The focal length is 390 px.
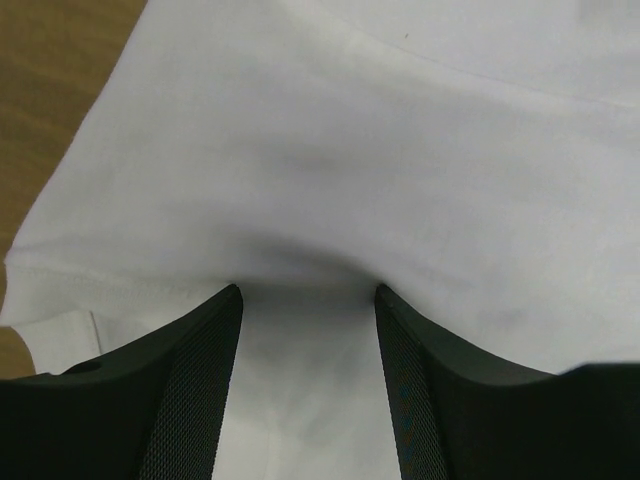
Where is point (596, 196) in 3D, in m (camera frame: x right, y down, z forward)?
(0.096, -0.017, 0.135)

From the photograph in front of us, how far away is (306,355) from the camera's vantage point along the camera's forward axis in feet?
0.510

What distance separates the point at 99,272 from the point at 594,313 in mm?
191

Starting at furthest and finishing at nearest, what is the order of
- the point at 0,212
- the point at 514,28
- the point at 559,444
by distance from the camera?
the point at 0,212
the point at 514,28
the point at 559,444

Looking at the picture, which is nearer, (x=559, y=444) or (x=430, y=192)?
(x=559, y=444)

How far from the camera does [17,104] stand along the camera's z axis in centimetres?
13.9

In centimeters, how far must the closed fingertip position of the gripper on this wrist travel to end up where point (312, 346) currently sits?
2.2

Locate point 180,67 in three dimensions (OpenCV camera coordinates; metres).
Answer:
(-0.048, -0.060, 0.131)

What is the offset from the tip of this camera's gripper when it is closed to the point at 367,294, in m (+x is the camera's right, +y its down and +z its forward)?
(0.023, 0.000, -0.002)

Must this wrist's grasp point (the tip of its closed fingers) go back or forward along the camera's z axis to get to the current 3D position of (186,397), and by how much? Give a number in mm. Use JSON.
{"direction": "back", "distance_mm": 58}

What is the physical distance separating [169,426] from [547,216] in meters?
0.134

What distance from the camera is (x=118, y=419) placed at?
62mm

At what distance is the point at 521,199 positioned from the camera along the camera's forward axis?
0.447 ft

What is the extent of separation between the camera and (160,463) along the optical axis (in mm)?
78

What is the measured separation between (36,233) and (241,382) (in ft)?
0.326

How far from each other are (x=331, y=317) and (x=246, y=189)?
58 mm

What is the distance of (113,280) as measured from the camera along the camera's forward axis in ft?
0.501

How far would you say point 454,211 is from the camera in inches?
5.43

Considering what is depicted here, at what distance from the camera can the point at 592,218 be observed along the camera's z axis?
0.137m

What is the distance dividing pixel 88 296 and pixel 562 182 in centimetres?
18.3

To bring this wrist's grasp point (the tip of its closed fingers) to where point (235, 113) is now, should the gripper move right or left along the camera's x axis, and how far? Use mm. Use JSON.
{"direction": "left", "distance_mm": 23}

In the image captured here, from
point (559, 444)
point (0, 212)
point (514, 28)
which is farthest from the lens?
point (0, 212)

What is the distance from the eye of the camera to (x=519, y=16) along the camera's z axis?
0.122 metres

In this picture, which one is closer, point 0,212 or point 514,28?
point 514,28

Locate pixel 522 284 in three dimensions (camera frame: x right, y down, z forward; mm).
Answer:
(74, 15, 144)

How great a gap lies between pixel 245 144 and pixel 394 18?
2.48 inches

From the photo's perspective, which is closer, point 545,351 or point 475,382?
point 475,382
